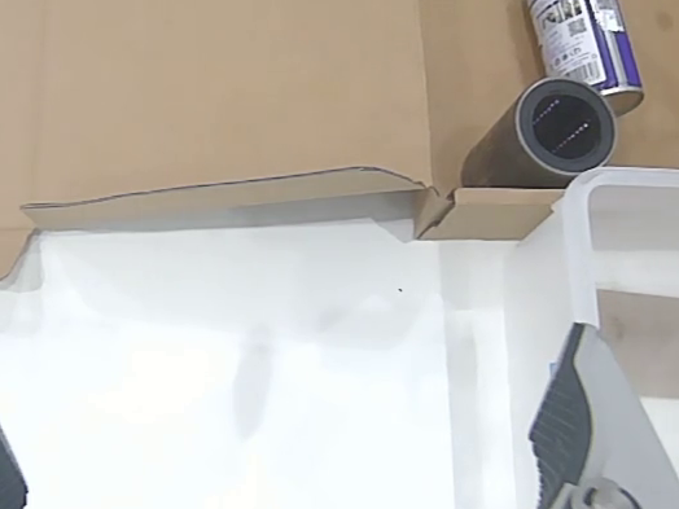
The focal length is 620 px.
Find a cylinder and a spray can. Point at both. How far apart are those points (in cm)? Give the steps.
Cylinder: pixel (557, 132), depth ≈ 30.6 cm
Spray can: pixel (581, 33), depth ≈ 32.8 cm
Offset in the image plane ≈ 6.5 cm
Depth offset = 32.8 − 30.6 = 2.2 cm
Distance = √(offset in the image plane² + depth offset²) = √(6.5² + 2.2²) = 6.9 cm
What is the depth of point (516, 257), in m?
0.345
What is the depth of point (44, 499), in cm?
31.7
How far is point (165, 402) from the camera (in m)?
0.329
